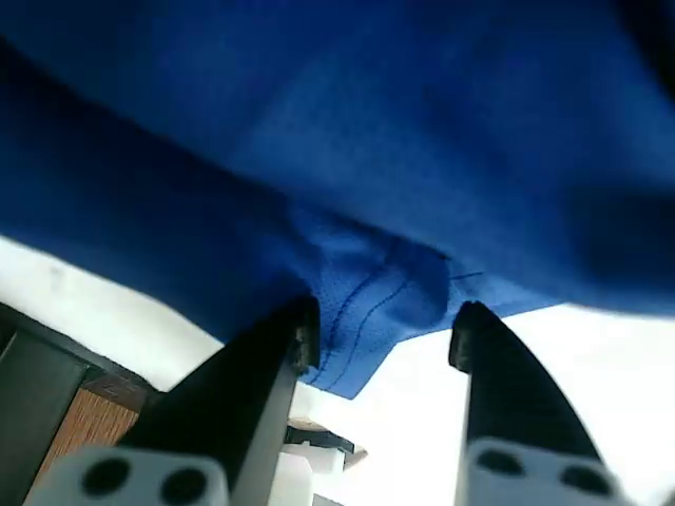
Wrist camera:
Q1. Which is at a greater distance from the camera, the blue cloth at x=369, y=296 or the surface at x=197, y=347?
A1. surface at x=197, y=347

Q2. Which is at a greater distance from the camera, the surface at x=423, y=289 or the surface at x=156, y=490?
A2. surface at x=423, y=289

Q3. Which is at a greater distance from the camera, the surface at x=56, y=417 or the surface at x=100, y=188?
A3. surface at x=56, y=417

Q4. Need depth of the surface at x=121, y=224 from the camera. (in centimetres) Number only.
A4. 13.3

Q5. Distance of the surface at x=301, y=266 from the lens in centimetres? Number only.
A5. 14.0

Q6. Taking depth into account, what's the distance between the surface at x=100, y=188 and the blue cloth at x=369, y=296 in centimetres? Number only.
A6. 8.1

